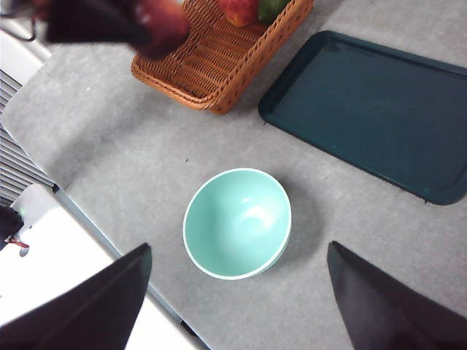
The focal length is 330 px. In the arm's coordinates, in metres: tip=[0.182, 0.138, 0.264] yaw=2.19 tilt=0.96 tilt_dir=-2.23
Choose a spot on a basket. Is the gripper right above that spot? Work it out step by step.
Basket: pixel (212, 65)
Going straight down, the gripper lands at: (332, 325)
Error right in the image: about -0.131 m
Error up in the image: about 0.375 m
Image right, in the arm's axes = (cos(yaw), sin(yaw)) = (cos(2.19), sin(2.19)) = (-0.580, 0.814)
Image up, in the arm's axes = (-sin(yaw), cos(yaw)) = (-0.814, -0.580)
Move = error right * image right + error up * image up = -0.131 * (-0.580, 0.814) + 0.375 * (-0.814, -0.580) = (-0.229, -0.324) m
Target = tip + move = (0.182, 0.138) + (-0.229, -0.324) = (-0.047, -0.186) m
Distance to move = sqrt((-0.229)^2 + (-0.324)^2) = 0.397 m
Lined up (within 0.02 m)? 0.397 >= 0.02, so no
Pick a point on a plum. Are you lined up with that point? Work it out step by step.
Plum: pixel (161, 22)
Going straight down, the gripper lands at: (332, 325)
Error right in the image: about -0.094 m
Error up in the image: about 0.234 m
Image right, in the arm's axes = (cos(yaw), sin(yaw)) = (cos(2.19), sin(2.19)) = (-0.580, 0.814)
Image up, in the arm's axes = (-sin(yaw), cos(yaw)) = (-0.814, -0.580)
Move = error right * image right + error up * image up = -0.094 * (-0.580, 0.814) + 0.234 * (-0.814, -0.580) = (-0.136, -0.212) m
Target = tip + move = (0.182, 0.138) + (-0.136, -0.212) = (0.046, -0.074) m
Distance to move = sqrt((-0.136)^2 + (-0.212)^2) = 0.252 m
Lined up (within 0.02 m)? 0.252 >= 0.02, so no
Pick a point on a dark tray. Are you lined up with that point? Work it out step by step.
Dark tray: pixel (373, 110)
Going straight down, the gripper lands at: (332, 325)
Error right in the image: about 0.080 m
Error up in the image: about 0.233 m
Image right, in the arm's axes = (cos(yaw), sin(yaw)) = (cos(2.19), sin(2.19)) = (-0.580, 0.814)
Image up, in the arm's axes = (-sin(yaw), cos(yaw)) = (-0.814, -0.580)
Move = error right * image right + error up * image up = 0.080 * (-0.580, 0.814) + 0.233 * (-0.814, -0.580) = (-0.236, -0.070) m
Target = tip + move = (0.182, 0.138) + (-0.236, -0.070) = (-0.054, 0.068) m
Distance to move = sqrt((-0.236)^2 + (-0.070)^2) = 0.246 m
Lined up (within 0.02 m)? 0.246 >= 0.02, so no
